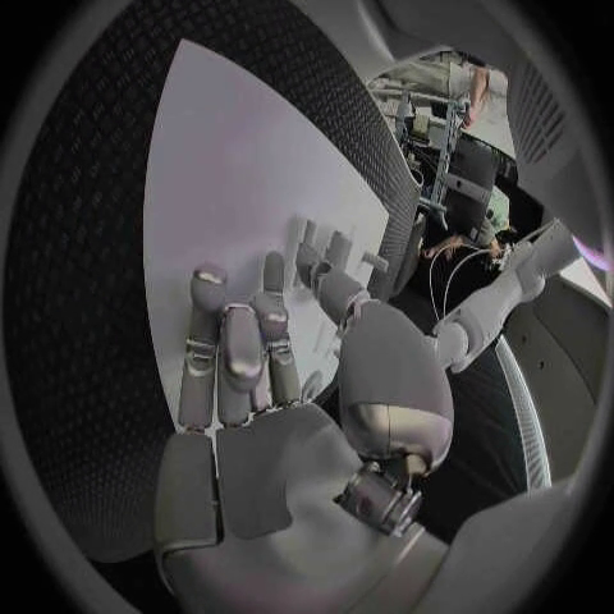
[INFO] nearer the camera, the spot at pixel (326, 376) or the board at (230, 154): board at (230, 154)
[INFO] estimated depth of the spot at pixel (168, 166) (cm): 6
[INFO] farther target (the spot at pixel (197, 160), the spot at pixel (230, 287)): spot at pixel (230, 287)
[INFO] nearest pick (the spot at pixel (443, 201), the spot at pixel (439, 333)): spot at pixel (439, 333)
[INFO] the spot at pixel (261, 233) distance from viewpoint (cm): 12
